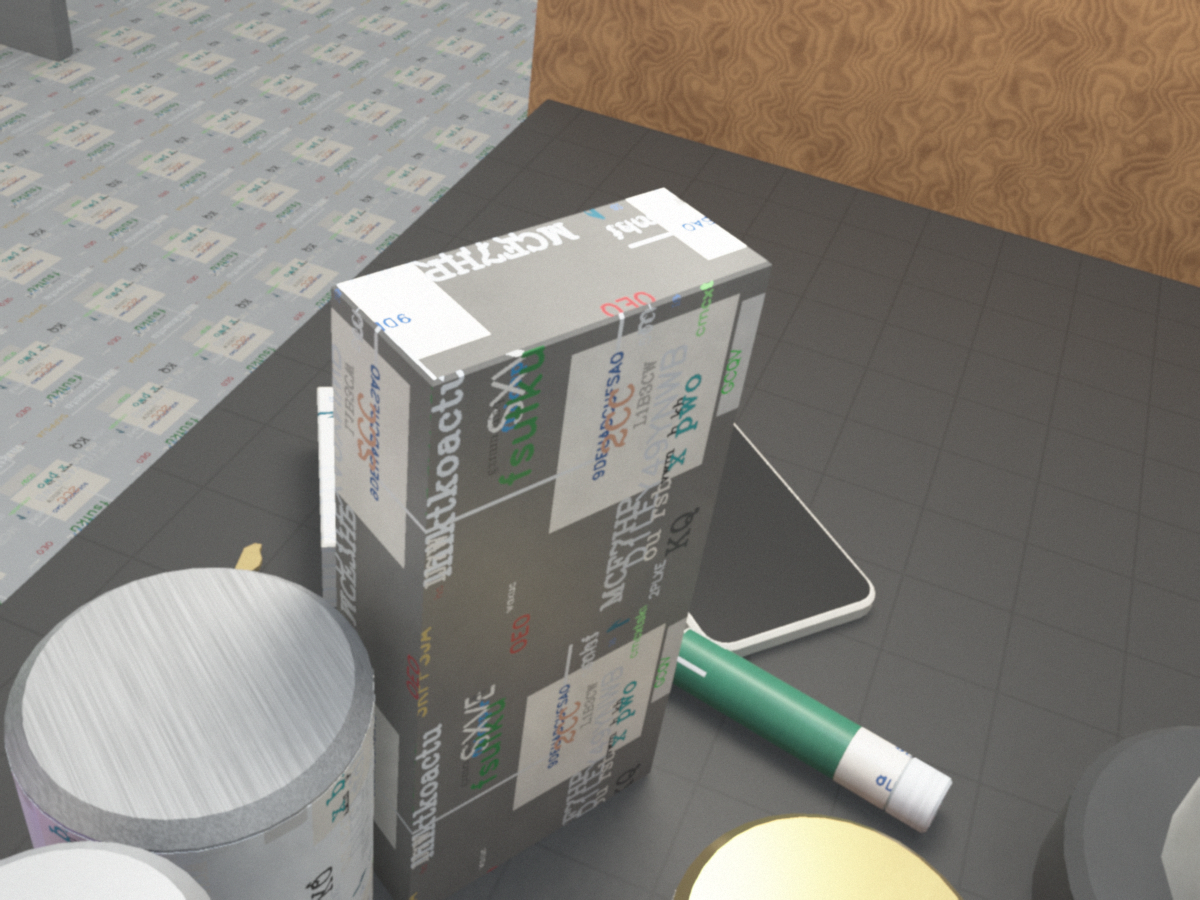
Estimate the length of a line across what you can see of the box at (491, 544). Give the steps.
Real span ~ 9.4 cm
Edge pixels: (336, 547), (705, 541)
Apparent span = sqrt((705 - 336)**2 + (547 - 541)**2) = 369 px
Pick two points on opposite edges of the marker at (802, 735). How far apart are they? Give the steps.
Real span ~ 1.8 cm
Edge pixels: (791, 754), (821, 704)
Apparent span = sqrt((821 - 791)**2 + (754 - 704)**2) = 58 px
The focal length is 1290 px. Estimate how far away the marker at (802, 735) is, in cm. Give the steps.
Distance = focal length * real span / apparent span = 1290 * 1.8 / 58 = 40.0 cm
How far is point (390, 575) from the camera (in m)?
0.278
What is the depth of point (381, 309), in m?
0.248
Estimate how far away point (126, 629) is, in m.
0.277
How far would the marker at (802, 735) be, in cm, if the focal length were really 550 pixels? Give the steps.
Distance = focal length * real span / apparent span = 550 * 1.8 / 58 = 17.1 cm
